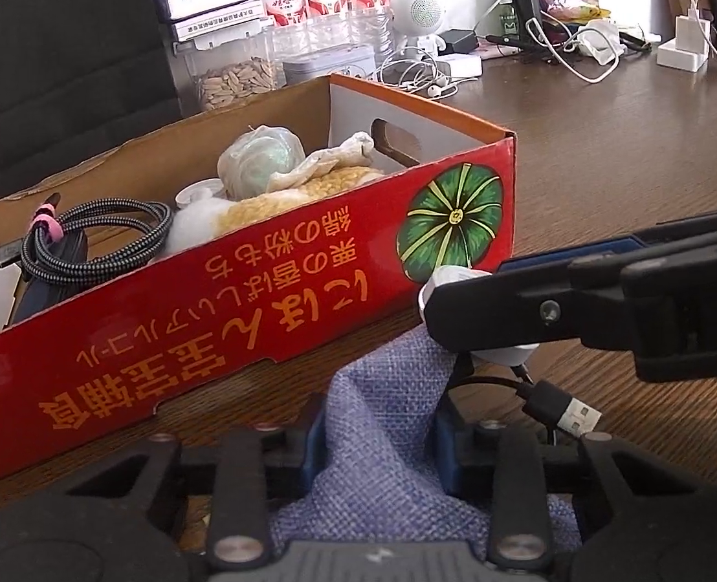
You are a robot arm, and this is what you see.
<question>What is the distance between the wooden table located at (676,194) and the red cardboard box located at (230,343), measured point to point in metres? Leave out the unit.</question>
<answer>0.304</answer>
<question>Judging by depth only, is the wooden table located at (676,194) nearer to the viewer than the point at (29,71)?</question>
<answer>Yes</answer>
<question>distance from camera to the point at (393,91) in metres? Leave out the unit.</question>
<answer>0.294</answer>
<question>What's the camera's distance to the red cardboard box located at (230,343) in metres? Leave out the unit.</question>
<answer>0.195</answer>
